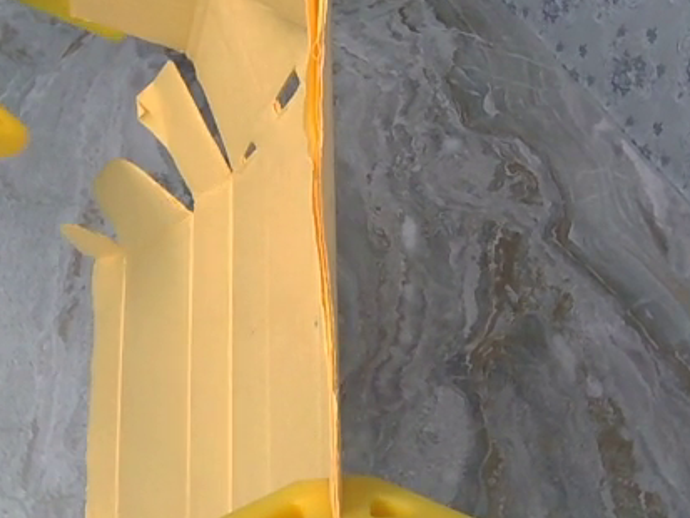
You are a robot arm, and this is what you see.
What's the camera's distance to the spot at pixel (634, 152), in centimeters? -> About 63.4cm
Measure how far the spot at pixel (441, 49) and the spot at pixel (634, 152) are from each other. Use centimeters. -> About 21.7cm
Estimate how far from the lens the spot at pixel (537, 81) is. Use centimeters. -> About 67.2cm
Let me know the depth of the spot at pixel (15, 515). Use centimeters. -> About 40.1cm
